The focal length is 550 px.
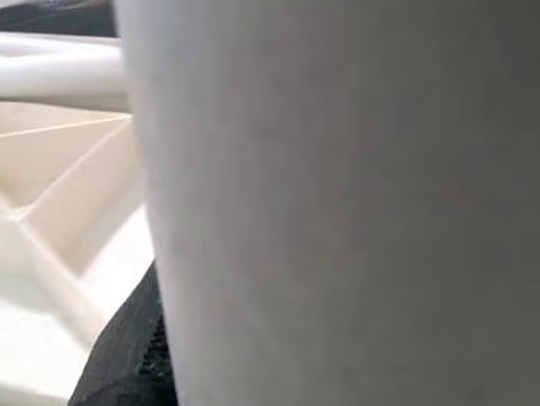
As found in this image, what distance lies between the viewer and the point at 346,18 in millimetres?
40

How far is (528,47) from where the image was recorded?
0.126 ft

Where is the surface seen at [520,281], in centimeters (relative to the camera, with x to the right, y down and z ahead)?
(2.2, 0.7, 4.8)

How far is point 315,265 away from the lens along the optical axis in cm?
5.0

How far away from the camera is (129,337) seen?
67 mm

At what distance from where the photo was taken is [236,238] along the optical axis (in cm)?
5.2

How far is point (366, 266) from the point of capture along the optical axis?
4.8 cm

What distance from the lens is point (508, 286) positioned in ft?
0.157

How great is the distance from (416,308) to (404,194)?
1.1 cm

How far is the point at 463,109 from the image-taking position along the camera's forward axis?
41 millimetres

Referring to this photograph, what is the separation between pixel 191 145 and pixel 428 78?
2.2cm

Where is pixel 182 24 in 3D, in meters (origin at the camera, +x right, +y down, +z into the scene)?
(-0.008, -0.015, 0.046)

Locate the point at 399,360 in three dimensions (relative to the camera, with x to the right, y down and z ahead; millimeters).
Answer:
(12, 15, 52)

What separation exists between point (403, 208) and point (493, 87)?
12 millimetres

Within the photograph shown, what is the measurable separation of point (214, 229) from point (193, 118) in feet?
0.036

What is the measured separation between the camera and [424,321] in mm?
50

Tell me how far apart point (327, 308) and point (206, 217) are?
1.4 cm
